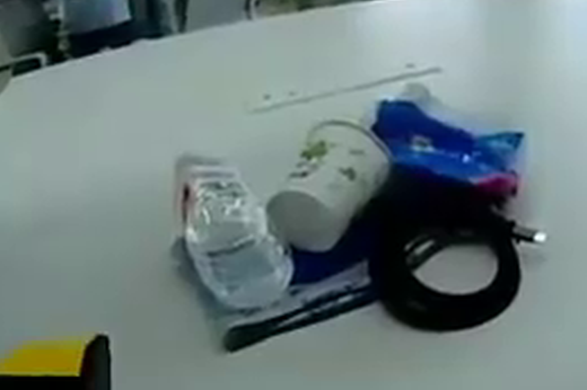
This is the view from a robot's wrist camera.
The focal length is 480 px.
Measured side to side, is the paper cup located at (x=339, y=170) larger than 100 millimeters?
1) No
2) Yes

1

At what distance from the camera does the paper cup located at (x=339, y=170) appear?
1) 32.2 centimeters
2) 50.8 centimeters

1

